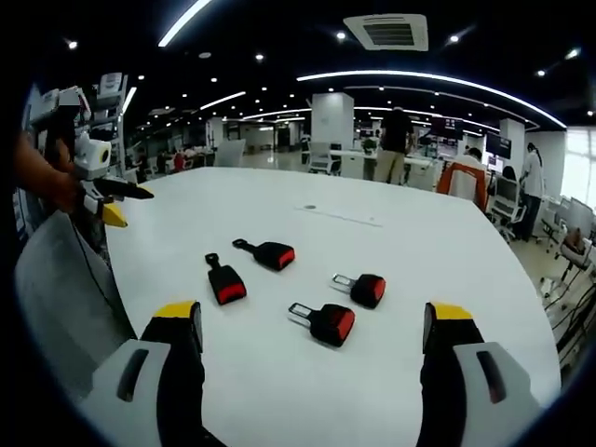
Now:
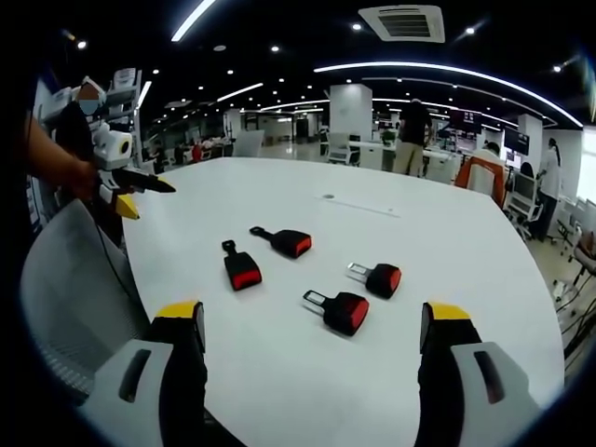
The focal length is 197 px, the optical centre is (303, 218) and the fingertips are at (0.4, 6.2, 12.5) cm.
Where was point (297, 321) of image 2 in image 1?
[284, 334]
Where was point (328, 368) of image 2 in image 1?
[318, 378]
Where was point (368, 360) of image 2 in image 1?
[357, 370]
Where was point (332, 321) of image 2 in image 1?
[319, 333]
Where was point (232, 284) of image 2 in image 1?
[217, 298]
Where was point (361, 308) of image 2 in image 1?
[347, 319]
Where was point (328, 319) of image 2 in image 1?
[315, 331]
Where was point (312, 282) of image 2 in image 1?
[297, 295]
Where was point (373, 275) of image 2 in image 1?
[358, 285]
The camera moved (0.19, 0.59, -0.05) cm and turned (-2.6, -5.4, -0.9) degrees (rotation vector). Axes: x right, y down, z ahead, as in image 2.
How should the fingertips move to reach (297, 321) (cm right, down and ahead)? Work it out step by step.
Same point in image 1: (284, 334)
Lens distortion: too large to triangulate
Depth by eye: about 23.6 cm
Right of the camera: about -0.8 cm
Down from the camera: about 13.8 cm
From the fingertips = (right, down, depth) - fingertips = (-0.8, 13.8, 23.6) - (0.4, 6.2, 12.5) = (-1.2, 7.6, 11.1) cm
Is that point where the fingertips would close? no
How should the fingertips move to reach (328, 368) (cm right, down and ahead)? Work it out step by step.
Same point in image 1: (318, 378)
Lens distortion: too large to triangulate
Depth by eye: about 17.2 cm
Right of the camera: about 2.7 cm
Down from the camera: about 16.8 cm
From the fingertips = (right, down, depth) - fingertips = (2.7, 16.8, 17.2) - (0.4, 6.2, 12.5) = (2.3, 10.6, 4.7) cm
Is that point where the fingertips would close? no
